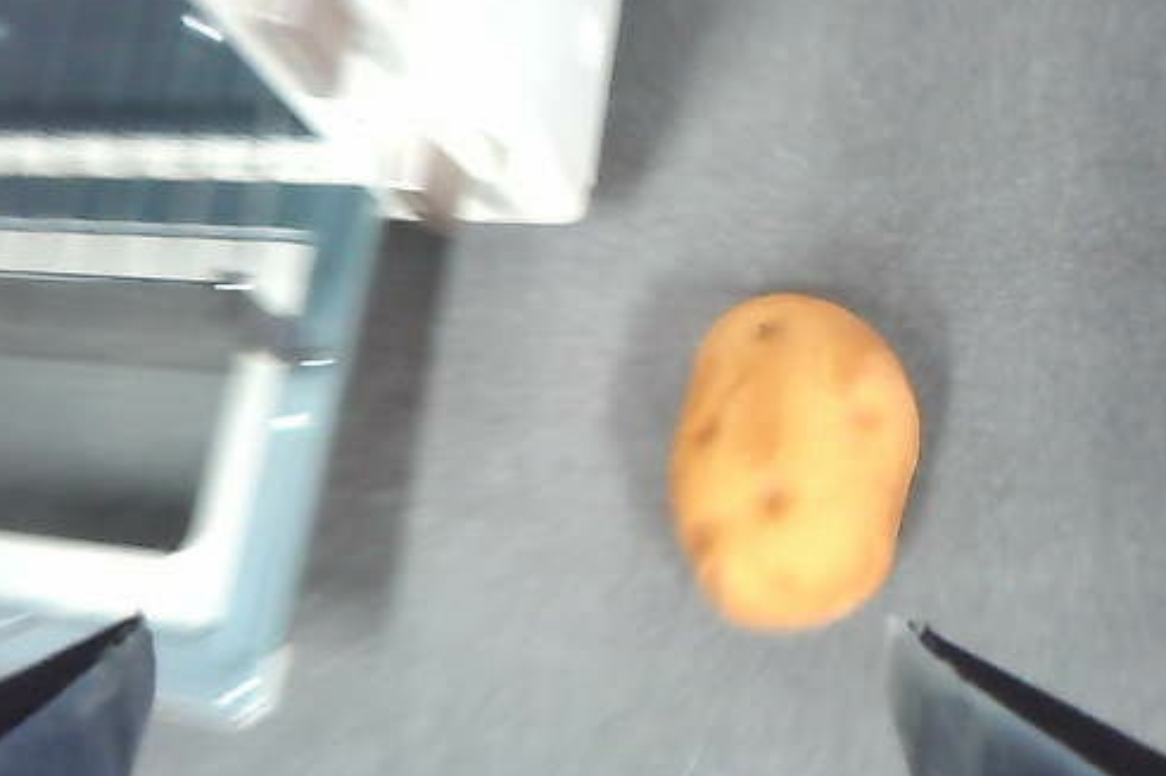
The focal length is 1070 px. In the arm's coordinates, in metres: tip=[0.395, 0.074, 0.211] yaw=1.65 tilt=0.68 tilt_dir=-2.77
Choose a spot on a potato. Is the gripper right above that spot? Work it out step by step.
Potato: pixel (794, 459)
Spot straight below the gripper: (683, 703)
Offset right in the image ≈ 0.035 m
Offset up in the image ≈ 0.058 m
Image right, in the arm's axes = (cos(yaw), sin(yaw)) = (cos(1.65), sin(1.65)) = (-0.079, 0.997)
Image up, in the arm's axes = (-sin(yaw), cos(yaw)) = (-0.997, -0.079)
Move = offset right × image right + offset up × image up = 0.035 × (-0.079, 0.997) + 0.058 × (-0.997, -0.079) = (-0.061, 0.030) m
Goal = tip + move = (0.395, 0.074) + (-0.061, 0.030) = (0.334, 0.104) m
Length of the move = √((-0.061)² + 0.030²) = 0.068 m
Lined up (within 0.02 m)? 0.068 ≥ 0.02, so no
